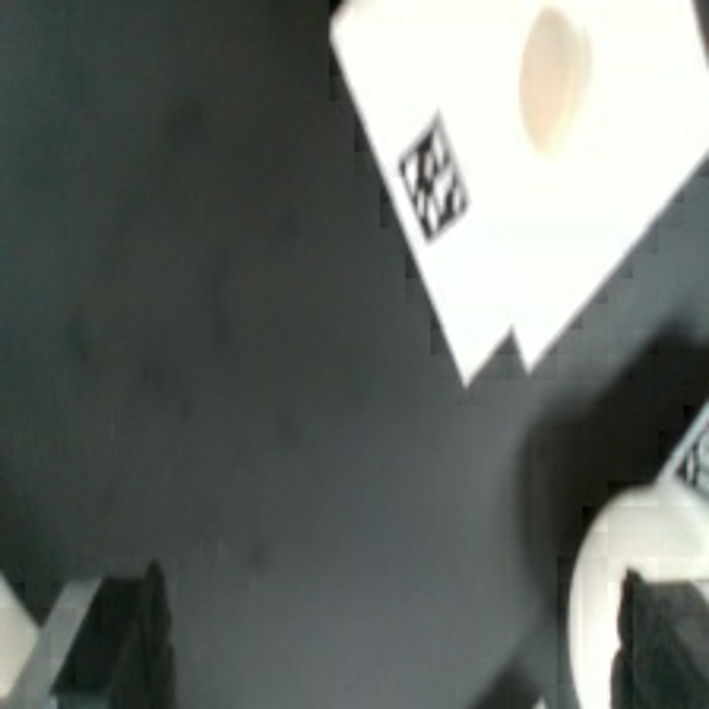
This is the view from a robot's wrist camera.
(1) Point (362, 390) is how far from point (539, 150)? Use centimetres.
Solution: 9.5 cm
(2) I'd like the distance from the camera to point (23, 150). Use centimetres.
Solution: 18.3 cm
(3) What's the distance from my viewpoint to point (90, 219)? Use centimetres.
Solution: 18.7 cm
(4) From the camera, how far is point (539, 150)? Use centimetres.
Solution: 12.5 cm
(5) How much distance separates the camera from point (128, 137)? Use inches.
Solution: 7.2 in
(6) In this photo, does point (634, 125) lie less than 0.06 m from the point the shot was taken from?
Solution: nope
